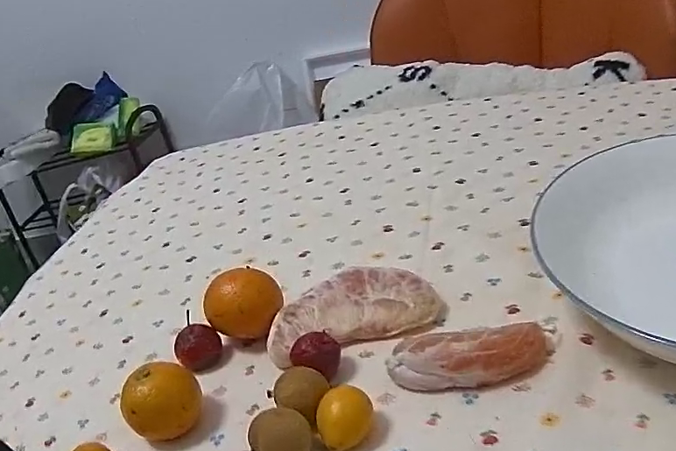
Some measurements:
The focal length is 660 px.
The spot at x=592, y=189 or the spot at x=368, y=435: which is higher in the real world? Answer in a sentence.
The one that's higher is the spot at x=592, y=189.
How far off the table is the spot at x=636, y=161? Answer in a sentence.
Measured up from the table, the spot at x=636, y=161 is at 0.032 m.
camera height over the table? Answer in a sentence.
The camera is 0.199 m above the table.
